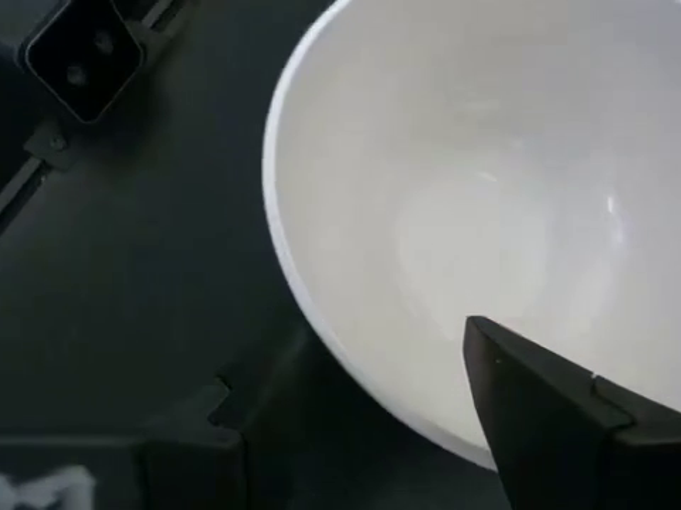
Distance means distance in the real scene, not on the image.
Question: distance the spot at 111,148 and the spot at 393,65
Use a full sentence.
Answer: The straight-line distance between the spot at 111,148 and the spot at 393,65 is 0.120 m.

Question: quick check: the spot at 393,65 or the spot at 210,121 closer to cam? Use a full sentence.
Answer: In the comparison between the spot at 393,65 and the spot at 210,121, the closer to the camera is the spot at 393,65.

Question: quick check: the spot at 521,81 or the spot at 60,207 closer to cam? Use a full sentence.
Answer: Between the spot at 521,81 and the spot at 60,207, the one more in the foreground is the spot at 521,81.

